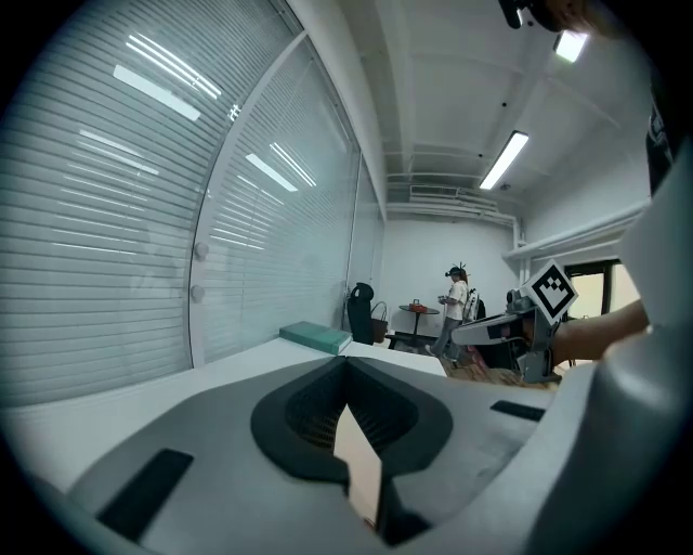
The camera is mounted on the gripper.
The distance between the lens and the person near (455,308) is 2.30 m.
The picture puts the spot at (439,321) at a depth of 3.16 m.
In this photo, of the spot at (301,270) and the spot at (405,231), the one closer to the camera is the spot at (301,270).
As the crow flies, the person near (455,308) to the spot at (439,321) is 1.00 m.
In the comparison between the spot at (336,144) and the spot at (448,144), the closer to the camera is the spot at (336,144).
